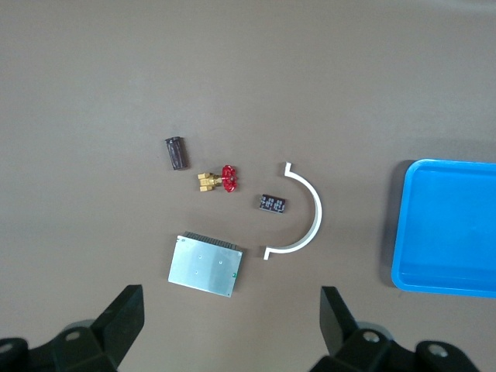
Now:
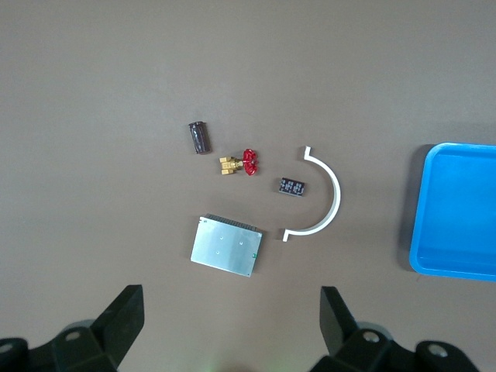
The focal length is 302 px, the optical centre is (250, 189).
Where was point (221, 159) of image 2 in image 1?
[199, 175]
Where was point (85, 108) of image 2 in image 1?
[55, 122]
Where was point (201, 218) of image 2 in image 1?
[179, 237]
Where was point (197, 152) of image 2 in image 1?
[174, 168]
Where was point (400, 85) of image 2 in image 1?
[379, 101]
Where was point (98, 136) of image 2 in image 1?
[69, 151]
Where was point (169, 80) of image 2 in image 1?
[144, 94]
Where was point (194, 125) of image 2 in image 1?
[170, 140]
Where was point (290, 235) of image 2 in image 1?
[271, 253]
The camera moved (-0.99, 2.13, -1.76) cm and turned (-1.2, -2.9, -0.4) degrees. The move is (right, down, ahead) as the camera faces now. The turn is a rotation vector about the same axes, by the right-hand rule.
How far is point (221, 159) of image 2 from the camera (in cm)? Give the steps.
In image 1: (199, 175)
Lens distortion: small
Corrected for the turn = (199, 175) rotated by (1.2, 2.9, 0.4) degrees = (215, 168)
Parallax in y = 168 - 159 = 9 px, too small to triangulate
Estimated depth ≈ 60.3 cm
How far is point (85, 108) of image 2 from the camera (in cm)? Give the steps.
In image 1: (55, 122)
Lens distortion: small
Corrected for the turn = (55, 122) rotated by (1.2, 2.9, 0.4) degrees = (76, 116)
Parallax in x = 76 - 85 = -9 px, too small to triangulate
Estimated depth ≈ 62.9 cm
